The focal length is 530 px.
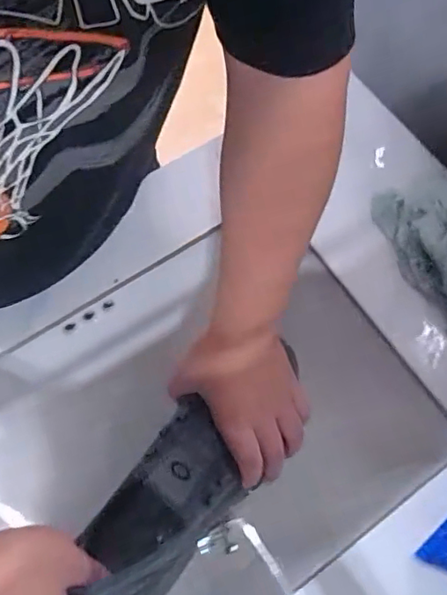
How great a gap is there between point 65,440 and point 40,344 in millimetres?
109

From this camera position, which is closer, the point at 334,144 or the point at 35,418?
the point at 334,144

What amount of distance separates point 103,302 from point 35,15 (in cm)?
34.7

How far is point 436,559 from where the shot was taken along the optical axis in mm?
409

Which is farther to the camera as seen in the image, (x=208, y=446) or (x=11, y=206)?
(x=208, y=446)

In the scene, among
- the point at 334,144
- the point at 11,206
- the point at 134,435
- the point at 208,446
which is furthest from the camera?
the point at 134,435

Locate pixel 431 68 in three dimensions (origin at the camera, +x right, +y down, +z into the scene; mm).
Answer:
(267, -295, 662)

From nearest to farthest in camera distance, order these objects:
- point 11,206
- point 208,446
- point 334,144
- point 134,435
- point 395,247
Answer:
point 11,206 → point 334,144 → point 208,446 → point 395,247 → point 134,435

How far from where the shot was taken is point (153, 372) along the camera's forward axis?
23.07 inches

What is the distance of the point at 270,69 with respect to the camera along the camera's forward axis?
0.32m

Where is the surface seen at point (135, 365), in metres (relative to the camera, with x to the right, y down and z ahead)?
(-0.096, 0.073, 0.585)

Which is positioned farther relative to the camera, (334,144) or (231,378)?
(231,378)

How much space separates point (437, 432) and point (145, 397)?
294 millimetres

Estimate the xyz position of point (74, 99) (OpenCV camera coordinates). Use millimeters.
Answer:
(-74, -100, 264)

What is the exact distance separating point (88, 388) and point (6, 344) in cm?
12.0

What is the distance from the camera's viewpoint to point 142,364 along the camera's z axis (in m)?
0.59

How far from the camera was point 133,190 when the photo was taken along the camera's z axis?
41.1 cm

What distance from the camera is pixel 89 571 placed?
399 millimetres

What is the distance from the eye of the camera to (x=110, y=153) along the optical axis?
1.006 feet

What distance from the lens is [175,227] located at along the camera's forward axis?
0.54 metres

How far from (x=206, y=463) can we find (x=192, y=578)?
0.18 metres

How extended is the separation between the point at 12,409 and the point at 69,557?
21.2 cm

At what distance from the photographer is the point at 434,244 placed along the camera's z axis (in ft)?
1.59
